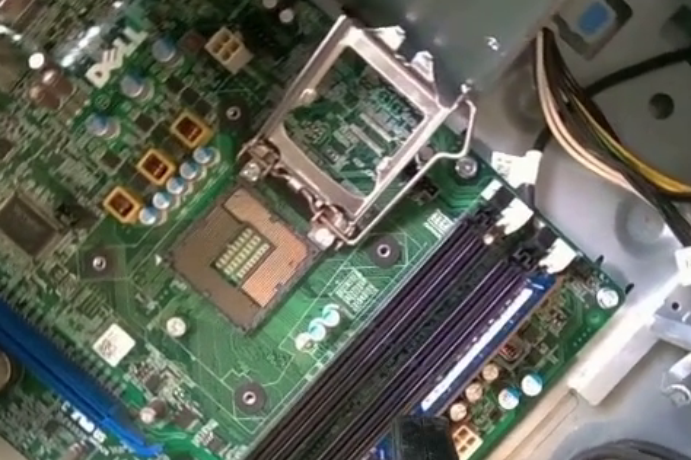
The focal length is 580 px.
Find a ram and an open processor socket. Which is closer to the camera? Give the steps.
Ram: at (496, 329), depth ≈ 19.0 cm
Open processor socket: at (241, 252), depth ≈ 21.3 cm
Compare the depths: 19.0 < 21.3
Answer: ram
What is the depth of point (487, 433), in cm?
21.8
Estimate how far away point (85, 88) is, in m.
0.21
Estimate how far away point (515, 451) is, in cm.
23.2
